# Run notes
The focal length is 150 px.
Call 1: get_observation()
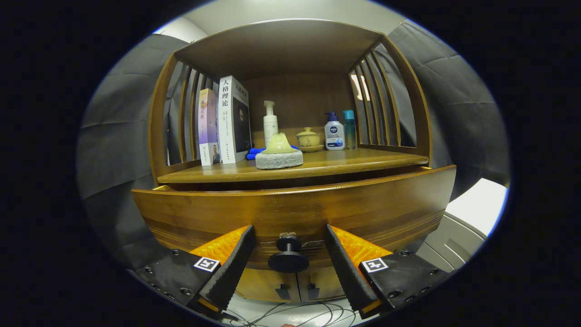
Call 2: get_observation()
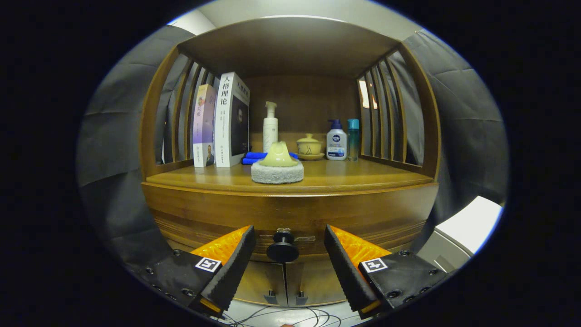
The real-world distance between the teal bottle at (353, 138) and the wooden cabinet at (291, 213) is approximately 331mm.
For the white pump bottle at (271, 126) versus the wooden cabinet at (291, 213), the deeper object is the white pump bottle.
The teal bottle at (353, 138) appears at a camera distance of 398mm.
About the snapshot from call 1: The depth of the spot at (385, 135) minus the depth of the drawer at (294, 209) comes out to 189mm.
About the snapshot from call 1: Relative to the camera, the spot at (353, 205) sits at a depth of 144mm.
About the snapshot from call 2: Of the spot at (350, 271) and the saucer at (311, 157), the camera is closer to the spot at (350, 271).
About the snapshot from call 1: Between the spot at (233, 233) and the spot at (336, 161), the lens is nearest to the spot at (233, 233).
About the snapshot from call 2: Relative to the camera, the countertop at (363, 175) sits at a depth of 227mm.
